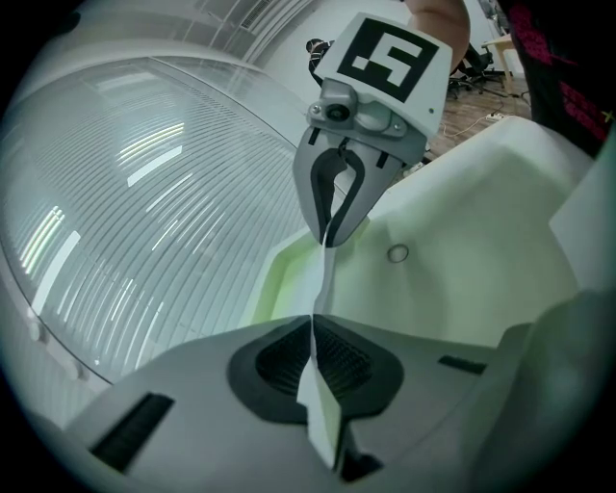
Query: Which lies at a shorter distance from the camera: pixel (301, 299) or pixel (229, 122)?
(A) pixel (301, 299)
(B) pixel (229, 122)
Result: (A)
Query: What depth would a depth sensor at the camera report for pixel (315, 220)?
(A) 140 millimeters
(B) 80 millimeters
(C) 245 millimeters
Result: (A)
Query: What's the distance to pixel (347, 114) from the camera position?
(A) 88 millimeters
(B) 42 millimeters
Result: (A)
